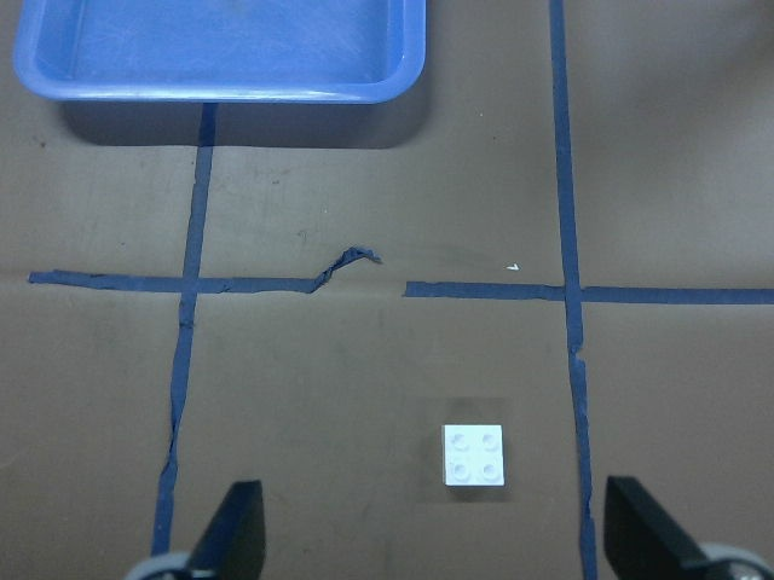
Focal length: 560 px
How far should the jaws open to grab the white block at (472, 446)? 3.2 cm
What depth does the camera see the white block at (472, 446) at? 30.9 cm
